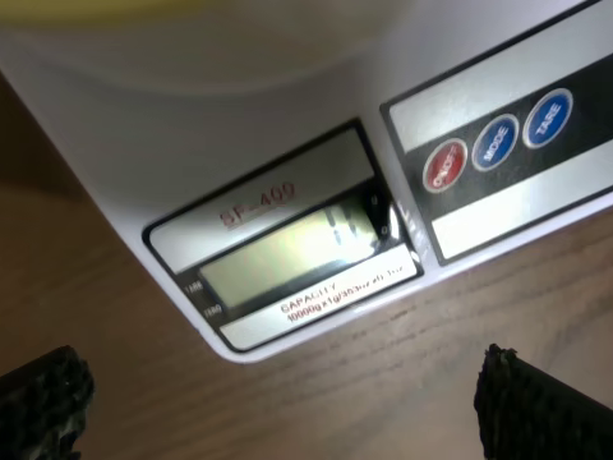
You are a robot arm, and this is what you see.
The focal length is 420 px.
Question: How deep is the scale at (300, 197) relative to the fingertips, in the gripper's pointing direction? In meters, please. Just the number.
Answer: 0.038

Question: How far apart sideways are the gripper tips and the scale, and in what direction? In meters, please.
Answer: right 0.004

Question: camera view, up or down, to get the fingers pointed at the scale
Answer: up

